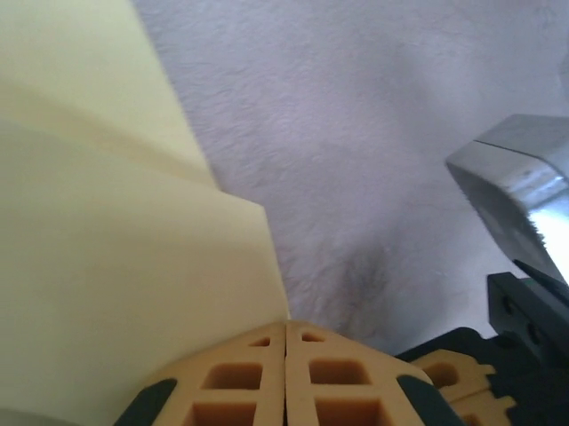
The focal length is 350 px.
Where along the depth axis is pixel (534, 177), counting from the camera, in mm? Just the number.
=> 70
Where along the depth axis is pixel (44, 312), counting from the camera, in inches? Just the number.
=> 2.2
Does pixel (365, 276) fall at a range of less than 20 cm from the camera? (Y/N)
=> Y
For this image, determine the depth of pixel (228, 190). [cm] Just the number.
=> 8.2
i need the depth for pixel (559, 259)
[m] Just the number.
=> 0.077
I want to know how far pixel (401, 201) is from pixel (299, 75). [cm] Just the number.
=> 6.7
